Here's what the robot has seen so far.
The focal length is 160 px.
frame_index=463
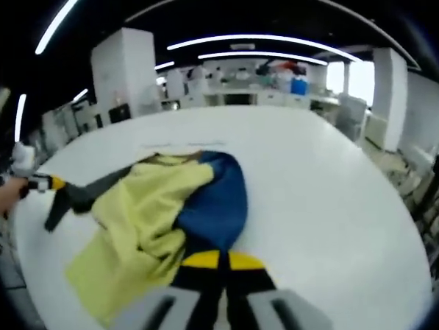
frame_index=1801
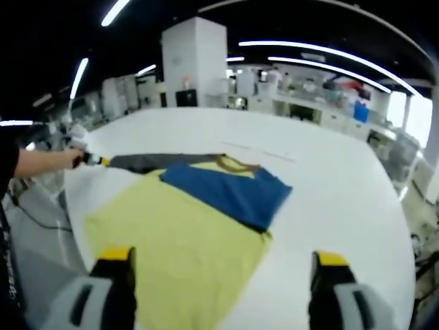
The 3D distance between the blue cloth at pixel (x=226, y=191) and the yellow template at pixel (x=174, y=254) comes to 173 millimetres.
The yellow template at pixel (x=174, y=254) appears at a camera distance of 211 millimetres.
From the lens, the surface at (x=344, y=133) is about 1682 millimetres away.
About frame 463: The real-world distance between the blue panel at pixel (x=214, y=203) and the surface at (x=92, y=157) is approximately 612 millimetres.
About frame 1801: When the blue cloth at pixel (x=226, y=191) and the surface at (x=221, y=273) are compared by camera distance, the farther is the blue cloth at pixel (x=226, y=191).
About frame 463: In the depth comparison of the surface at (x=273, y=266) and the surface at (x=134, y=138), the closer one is the surface at (x=273, y=266).
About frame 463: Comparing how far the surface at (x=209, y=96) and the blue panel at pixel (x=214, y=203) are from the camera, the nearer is the blue panel at pixel (x=214, y=203).
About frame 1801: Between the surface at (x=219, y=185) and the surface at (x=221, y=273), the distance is 204 millimetres.
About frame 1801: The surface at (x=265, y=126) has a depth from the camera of 775 millimetres.
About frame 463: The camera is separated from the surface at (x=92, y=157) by 485 millimetres.
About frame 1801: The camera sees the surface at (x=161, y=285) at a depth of 161 millimetres.
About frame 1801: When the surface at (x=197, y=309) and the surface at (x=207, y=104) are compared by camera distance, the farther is the surface at (x=207, y=104).
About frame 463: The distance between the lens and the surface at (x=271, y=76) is 4851 millimetres.
